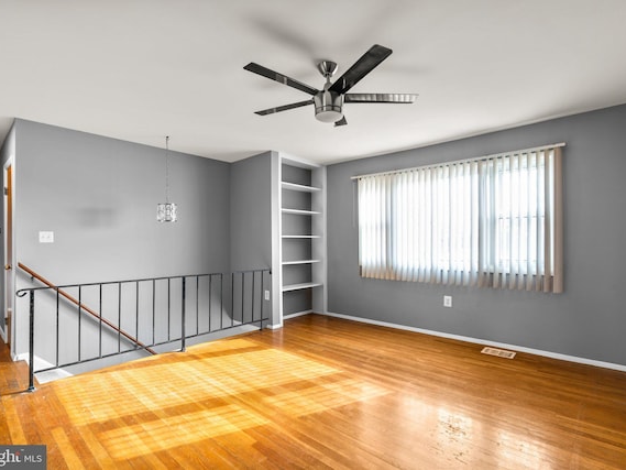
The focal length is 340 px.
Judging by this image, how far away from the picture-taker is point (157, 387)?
280 cm

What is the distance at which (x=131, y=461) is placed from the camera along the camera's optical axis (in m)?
1.87

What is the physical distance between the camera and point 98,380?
9.60 ft

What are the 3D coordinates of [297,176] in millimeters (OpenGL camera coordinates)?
(-246, 956, -5517)

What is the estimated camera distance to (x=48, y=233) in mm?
3701

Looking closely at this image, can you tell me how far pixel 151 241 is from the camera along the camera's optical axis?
15.0 ft

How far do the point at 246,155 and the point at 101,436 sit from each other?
3.82 m

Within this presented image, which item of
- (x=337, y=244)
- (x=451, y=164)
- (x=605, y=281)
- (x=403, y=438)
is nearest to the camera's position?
(x=403, y=438)

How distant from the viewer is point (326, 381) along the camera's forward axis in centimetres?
293

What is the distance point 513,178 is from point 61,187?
16.3 ft

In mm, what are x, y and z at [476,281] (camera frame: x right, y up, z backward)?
(1932, -543, -3897)

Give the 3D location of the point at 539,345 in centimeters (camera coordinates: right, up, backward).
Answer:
(240, -116, -349)

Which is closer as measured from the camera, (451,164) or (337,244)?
(451,164)

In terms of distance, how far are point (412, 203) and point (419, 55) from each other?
242cm

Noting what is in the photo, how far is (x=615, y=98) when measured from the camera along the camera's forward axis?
2.91 m

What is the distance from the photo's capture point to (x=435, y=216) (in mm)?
4249

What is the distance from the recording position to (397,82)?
2630mm

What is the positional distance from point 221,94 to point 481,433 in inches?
125

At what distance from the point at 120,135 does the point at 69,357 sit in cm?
260

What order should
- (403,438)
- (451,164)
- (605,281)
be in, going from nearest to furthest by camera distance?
(403,438), (605,281), (451,164)

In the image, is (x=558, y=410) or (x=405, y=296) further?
(x=405, y=296)

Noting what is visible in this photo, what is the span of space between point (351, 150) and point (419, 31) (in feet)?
8.67

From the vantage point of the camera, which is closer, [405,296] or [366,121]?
[366,121]
